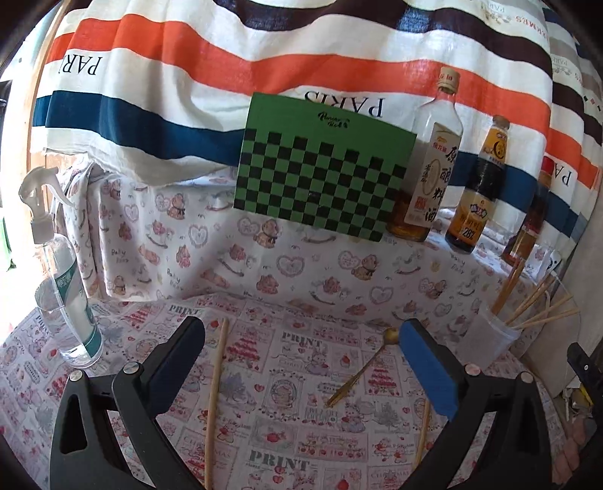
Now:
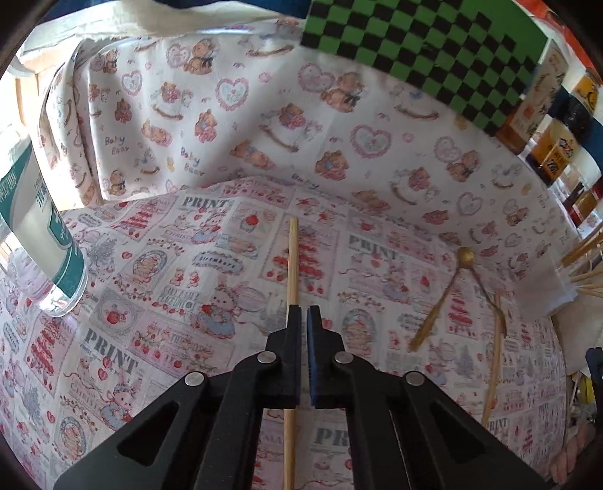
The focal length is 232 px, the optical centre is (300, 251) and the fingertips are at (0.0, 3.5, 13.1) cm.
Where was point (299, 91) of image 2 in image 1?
[239, 235]
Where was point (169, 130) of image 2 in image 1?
[158, 254]
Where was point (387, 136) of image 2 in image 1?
[301, 260]
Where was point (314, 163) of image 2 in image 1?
[255, 284]
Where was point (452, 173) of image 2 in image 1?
[357, 275]
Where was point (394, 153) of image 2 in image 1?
[308, 271]
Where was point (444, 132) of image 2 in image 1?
[343, 248]
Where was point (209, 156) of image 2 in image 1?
[186, 278]
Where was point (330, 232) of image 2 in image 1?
[268, 330]
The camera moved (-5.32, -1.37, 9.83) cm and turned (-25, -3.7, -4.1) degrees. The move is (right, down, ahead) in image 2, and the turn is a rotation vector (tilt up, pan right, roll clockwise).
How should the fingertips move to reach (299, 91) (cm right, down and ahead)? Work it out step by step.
In image 1: (239, 235)
Lens distortion: significant, but it mostly cancels in the depth
Corrected for the turn = (239, 235) rotated by (25, 3.7, 4.1) degrees = (253, 119)
Shift in x = 253 - 299 = -46 px
Pixels from centre = 253 - 300 = -47 px
Depth = (focal length * move right - pixels from centre * move ahead) / shift = (232 * (-5.32) - (-47) * 9.83) / (-46) = (-1234.24 - (-462.01)) / (-46) = -772.23 / (-46) = 16.8 cm
Right of the camera: about -0.1 cm
Down from the camera: about -14.1 cm
Offset = (right, down, depth) - fingertips = (-0.1, -14.1, 16.8) - (0.0, 3.5, 13.1) = (-0.1, -17.6, 3.7) cm
If I closed now, would that point be between the fingertips? no
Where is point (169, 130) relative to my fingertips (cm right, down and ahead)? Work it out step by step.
In image 1: (158, 254)
Lens distortion: too large to triangulate
Depth: about 20.0 cm
Right of the camera: about -14.5 cm
Down from the camera: about -13.4 cm
Offset = (right, down, depth) - fingertips = (-14.5, -13.4, 20.0) - (0.0, 3.5, 13.1) = (-14.5, -16.9, 6.9) cm
If I closed now, would that point be between the fingertips? no
